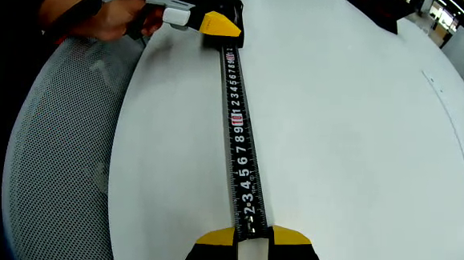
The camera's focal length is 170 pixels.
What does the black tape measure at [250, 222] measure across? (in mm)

around 20 millimeters

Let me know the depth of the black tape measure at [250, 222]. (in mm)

around 105 millimeters

